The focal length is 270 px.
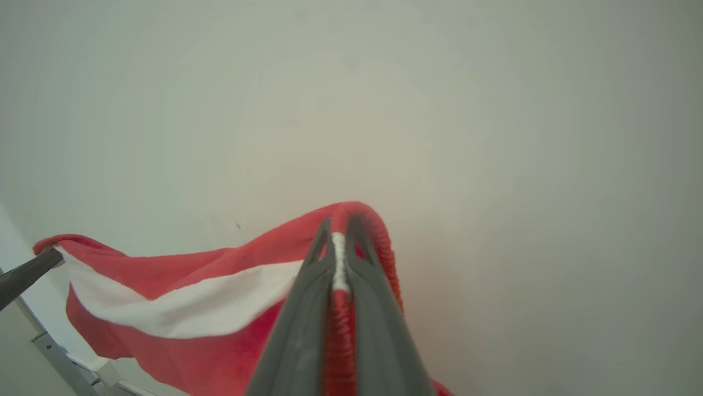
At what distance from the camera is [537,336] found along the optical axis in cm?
24.9

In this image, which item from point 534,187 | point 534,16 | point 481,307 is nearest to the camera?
point 534,16

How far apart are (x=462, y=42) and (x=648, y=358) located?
0.994ft

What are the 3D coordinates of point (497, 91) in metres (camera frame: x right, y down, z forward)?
(0.106, -0.092, 0.194)

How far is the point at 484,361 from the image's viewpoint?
0.939 ft

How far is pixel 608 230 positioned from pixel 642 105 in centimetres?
8.7

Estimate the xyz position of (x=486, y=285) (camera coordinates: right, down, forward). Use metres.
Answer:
(0.127, 0.064, 0.253)

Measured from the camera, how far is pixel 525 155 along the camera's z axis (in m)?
0.202

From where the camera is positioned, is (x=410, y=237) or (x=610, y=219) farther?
(x=410, y=237)

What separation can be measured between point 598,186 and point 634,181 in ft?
0.067

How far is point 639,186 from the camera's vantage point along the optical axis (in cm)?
17.8

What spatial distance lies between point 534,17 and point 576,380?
0.313 metres

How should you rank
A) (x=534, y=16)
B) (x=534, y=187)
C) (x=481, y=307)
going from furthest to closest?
1. (x=481, y=307)
2. (x=534, y=187)
3. (x=534, y=16)

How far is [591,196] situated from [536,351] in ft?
0.521

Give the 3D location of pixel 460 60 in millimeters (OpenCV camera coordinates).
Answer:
(81, -117, 200)

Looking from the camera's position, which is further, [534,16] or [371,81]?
[371,81]

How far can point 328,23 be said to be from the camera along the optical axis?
28.0cm

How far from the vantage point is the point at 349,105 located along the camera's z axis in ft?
0.852

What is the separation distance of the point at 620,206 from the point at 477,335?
171mm

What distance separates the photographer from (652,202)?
0.581 ft

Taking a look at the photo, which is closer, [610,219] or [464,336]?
[610,219]

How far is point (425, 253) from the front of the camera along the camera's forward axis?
26.9 centimetres

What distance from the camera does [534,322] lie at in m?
0.246
